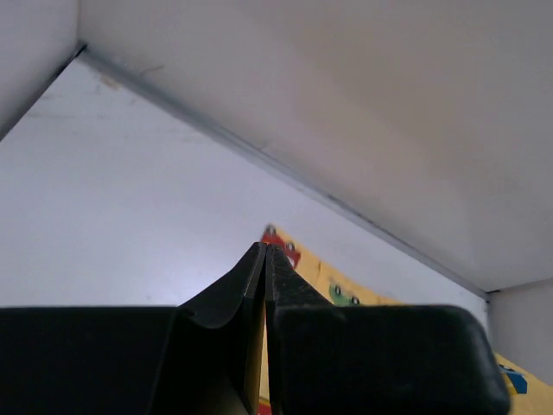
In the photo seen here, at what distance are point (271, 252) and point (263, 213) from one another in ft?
1.60

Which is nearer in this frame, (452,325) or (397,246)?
(452,325)

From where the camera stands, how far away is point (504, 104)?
0.47 m

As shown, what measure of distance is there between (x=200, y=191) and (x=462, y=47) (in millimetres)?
424

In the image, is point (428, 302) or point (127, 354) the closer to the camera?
point (127, 354)

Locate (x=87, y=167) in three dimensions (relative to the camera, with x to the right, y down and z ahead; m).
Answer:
(-0.272, -0.064, 0.476)

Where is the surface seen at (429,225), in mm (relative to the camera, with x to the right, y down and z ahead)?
(333, 29, 748)

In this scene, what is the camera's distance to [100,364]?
31 mm

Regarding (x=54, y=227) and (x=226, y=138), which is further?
(x=226, y=138)

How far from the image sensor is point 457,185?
62.7 centimetres

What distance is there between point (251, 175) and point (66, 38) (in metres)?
0.35

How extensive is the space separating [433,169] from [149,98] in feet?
1.68

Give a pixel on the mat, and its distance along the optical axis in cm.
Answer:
(346, 290), 66.1 cm

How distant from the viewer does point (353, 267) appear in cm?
69.6

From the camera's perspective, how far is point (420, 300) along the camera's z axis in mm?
777

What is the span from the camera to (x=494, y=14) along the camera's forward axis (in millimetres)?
382

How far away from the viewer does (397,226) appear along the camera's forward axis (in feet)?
2.54

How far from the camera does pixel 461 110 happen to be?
19.41 inches
